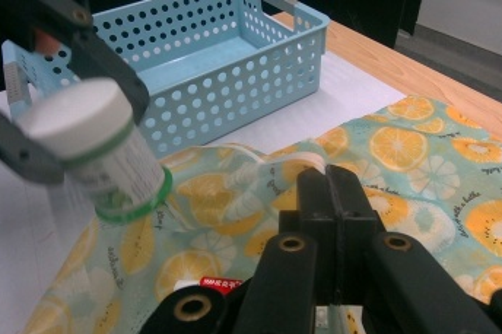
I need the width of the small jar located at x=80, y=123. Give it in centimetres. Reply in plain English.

Edge to edge, the small jar located at x=80, y=123 spans 3.2 cm.

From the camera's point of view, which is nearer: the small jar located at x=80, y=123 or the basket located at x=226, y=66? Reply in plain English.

Of the two, the small jar located at x=80, y=123 and the basket located at x=226, y=66, the one nearest the camera is the small jar.

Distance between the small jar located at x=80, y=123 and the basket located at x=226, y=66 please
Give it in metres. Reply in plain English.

The 3D distance between the small jar located at x=80, y=123 and the basket located at x=226, y=66 comes to 0.187 m.

